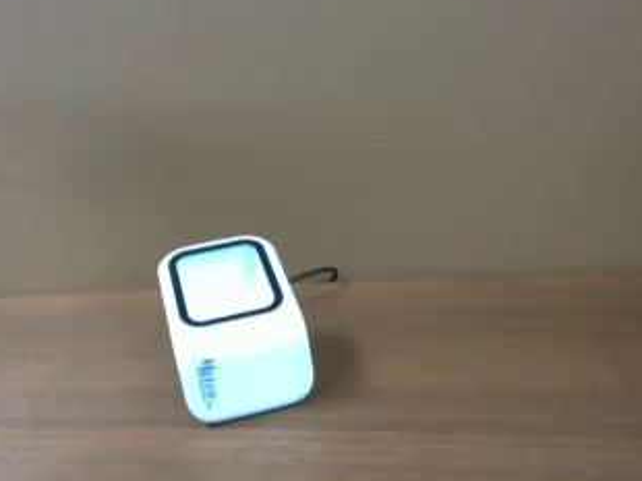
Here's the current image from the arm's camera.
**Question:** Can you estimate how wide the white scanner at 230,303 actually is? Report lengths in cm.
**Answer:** 8.6 centimetres

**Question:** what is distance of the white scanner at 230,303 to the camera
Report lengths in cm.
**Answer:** 46.2 centimetres

